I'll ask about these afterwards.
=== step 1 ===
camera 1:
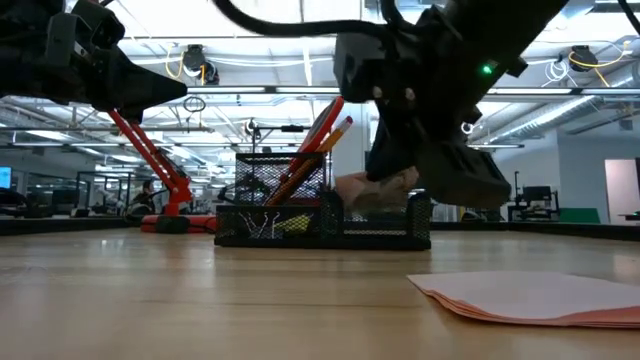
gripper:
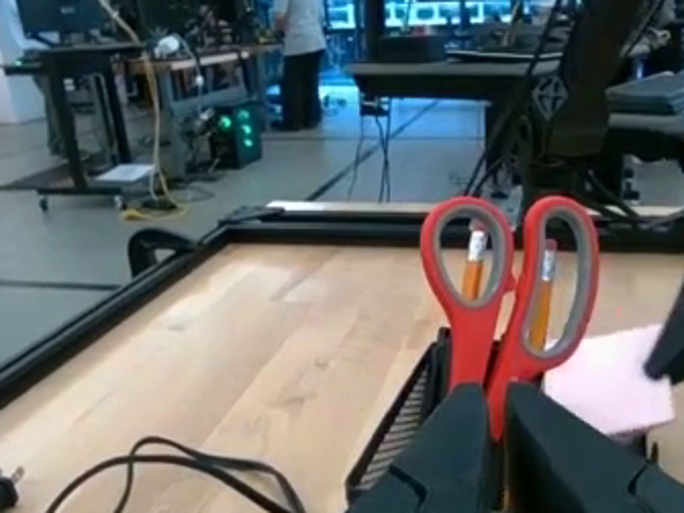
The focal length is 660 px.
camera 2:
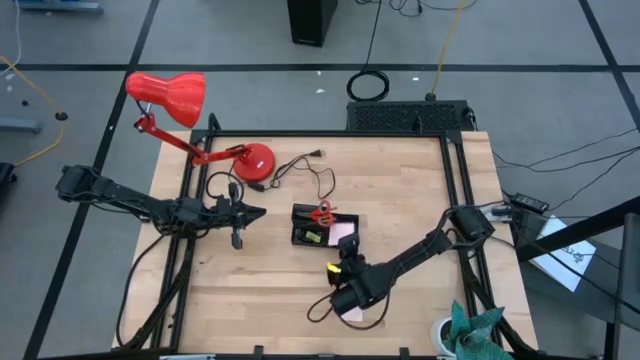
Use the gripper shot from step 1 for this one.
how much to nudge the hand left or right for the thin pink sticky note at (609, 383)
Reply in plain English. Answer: Approximately 81mm to the right.
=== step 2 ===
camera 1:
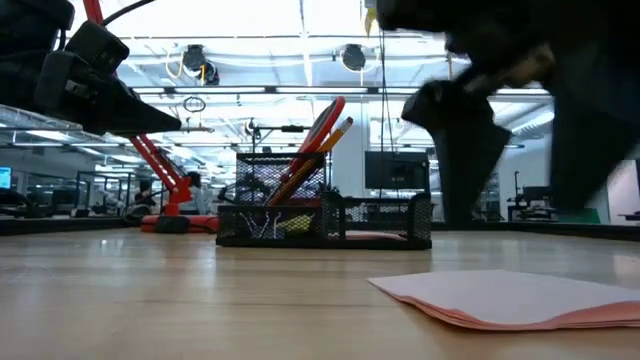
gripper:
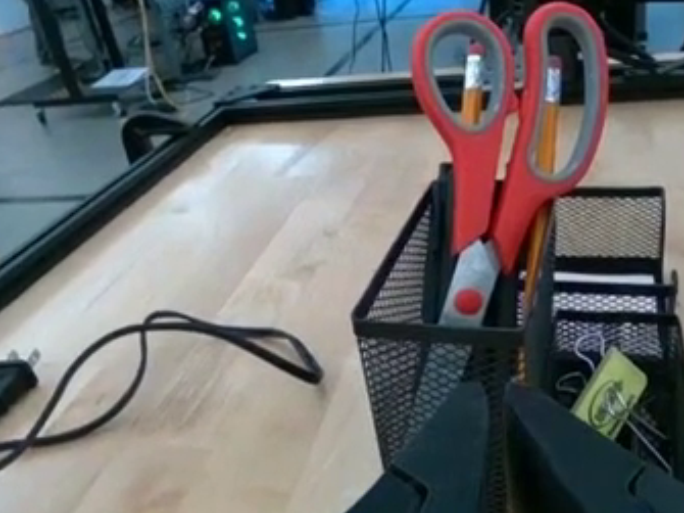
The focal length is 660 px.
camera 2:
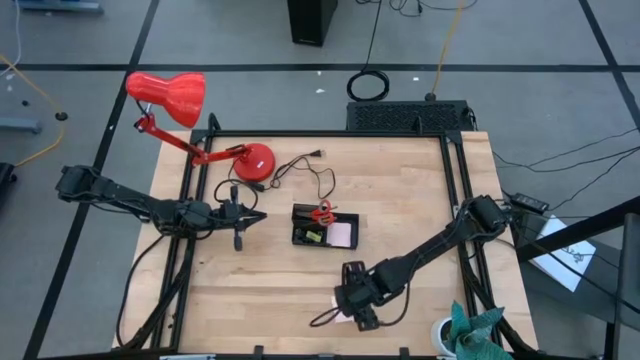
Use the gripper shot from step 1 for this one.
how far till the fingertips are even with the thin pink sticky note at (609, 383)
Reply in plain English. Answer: Roughly 200mm.
